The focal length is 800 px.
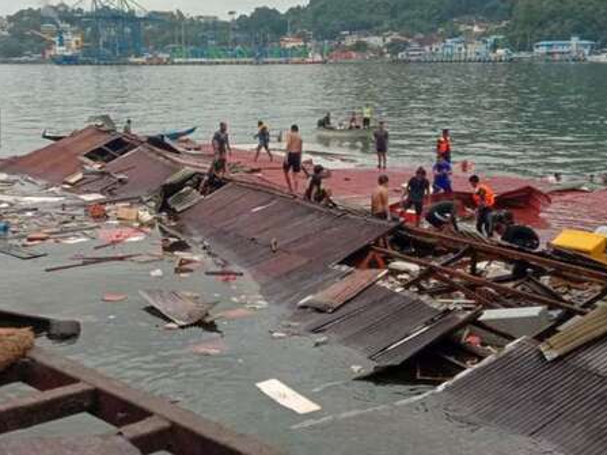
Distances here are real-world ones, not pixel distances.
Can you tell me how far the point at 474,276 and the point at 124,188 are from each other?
1699 cm

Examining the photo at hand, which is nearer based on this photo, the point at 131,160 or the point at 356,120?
the point at 131,160

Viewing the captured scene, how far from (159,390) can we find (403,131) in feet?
173

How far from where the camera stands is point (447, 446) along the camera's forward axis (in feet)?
32.1

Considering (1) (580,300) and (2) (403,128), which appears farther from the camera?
(2) (403,128)

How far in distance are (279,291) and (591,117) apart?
210 feet

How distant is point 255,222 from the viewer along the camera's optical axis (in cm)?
2009

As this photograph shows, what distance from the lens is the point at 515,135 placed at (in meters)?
59.4

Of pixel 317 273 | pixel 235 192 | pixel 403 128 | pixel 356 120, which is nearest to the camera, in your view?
pixel 317 273

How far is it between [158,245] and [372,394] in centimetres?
1061

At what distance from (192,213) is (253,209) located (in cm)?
284

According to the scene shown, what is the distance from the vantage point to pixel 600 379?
10104mm

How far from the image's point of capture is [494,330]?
12317 mm

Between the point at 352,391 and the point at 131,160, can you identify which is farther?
the point at 131,160

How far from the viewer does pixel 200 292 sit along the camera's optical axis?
1664 cm

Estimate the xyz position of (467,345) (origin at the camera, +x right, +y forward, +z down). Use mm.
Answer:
(2488, 12304, 1794)

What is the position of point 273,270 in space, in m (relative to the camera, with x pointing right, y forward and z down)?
(-0.65, 17.07, 0.93)

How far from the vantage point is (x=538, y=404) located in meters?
10.2

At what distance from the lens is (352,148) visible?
4653 centimetres

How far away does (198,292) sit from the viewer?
1664cm

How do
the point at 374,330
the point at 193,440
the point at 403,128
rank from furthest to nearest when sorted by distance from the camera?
the point at 403,128
the point at 374,330
the point at 193,440

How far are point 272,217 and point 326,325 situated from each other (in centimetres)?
618

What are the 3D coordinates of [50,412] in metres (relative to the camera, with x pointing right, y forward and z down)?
(-1.42, 4.43, 1.04)
